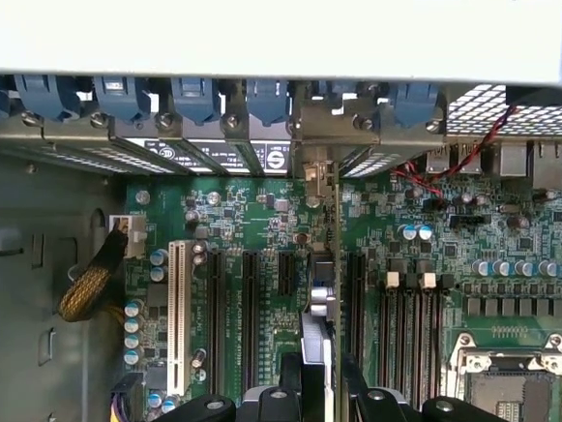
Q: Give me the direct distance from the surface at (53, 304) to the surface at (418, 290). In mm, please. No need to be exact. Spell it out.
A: One hundred eighty-eight millimetres
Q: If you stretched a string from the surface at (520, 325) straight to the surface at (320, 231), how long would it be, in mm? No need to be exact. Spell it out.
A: One hundred thirty-four millimetres
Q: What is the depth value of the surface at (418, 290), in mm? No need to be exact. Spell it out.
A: Two hundred nineteen millimetres
